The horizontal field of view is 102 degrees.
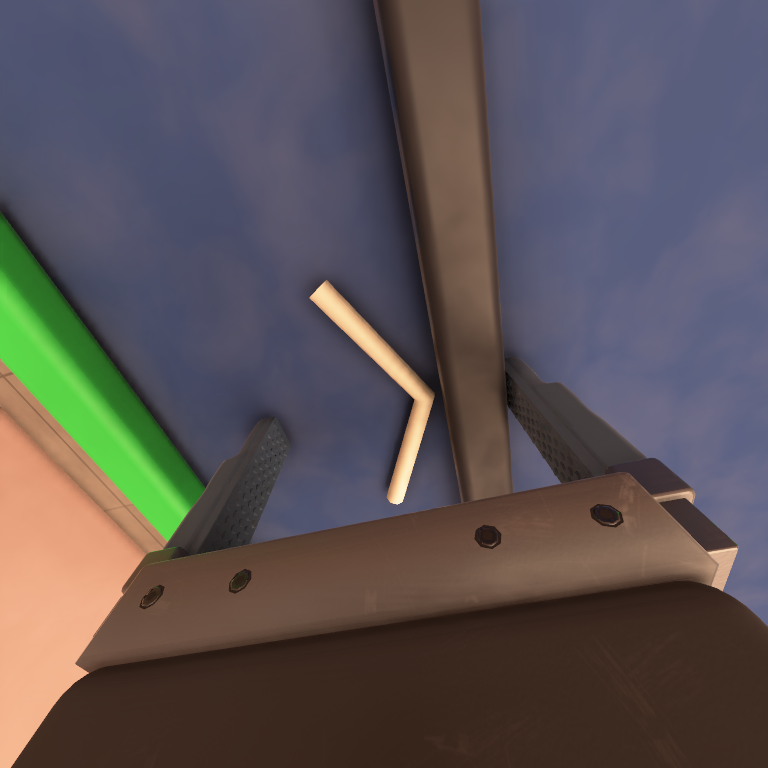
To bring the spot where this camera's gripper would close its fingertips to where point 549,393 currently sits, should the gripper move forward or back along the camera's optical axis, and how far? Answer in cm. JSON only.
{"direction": "back", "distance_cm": 4.5}

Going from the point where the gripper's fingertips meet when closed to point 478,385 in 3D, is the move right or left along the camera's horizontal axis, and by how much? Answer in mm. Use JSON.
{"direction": "right", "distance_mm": 37}

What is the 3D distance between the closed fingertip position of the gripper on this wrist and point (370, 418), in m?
0.011

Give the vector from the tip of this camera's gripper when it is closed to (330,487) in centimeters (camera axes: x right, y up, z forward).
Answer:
(-3.2, -4.9, 2.5)

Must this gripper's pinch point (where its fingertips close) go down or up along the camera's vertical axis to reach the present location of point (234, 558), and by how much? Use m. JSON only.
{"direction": "down", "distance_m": 0.028}

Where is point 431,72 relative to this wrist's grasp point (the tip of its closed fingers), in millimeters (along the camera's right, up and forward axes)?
(11, 94, -72)

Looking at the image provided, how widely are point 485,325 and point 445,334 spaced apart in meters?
0.015

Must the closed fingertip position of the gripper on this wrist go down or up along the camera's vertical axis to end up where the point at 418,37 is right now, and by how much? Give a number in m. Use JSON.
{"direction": "up", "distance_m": 0.100}

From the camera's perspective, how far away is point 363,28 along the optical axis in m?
0.094

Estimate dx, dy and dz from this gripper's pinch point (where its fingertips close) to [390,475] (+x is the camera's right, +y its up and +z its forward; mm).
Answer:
(2, -41, 21)

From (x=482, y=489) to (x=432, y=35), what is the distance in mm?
161

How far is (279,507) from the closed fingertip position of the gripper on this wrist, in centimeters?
9.7

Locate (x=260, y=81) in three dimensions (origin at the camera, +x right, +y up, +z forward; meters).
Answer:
(-0.040, 0.097, 0.099)

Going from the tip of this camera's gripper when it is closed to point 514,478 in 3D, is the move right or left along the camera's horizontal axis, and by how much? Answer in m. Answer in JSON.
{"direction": "right", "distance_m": 0.073}

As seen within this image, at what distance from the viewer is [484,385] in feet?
0.407

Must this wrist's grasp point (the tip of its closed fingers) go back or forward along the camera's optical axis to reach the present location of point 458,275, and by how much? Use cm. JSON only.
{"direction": "back", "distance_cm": 4.9}

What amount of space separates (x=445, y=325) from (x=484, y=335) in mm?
15

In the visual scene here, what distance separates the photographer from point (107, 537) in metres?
1.232

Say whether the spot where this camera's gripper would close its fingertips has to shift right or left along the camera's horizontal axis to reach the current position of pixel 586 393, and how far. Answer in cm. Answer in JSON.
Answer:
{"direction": "right", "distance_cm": 9.8}

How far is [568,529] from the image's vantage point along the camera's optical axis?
5.4 cm
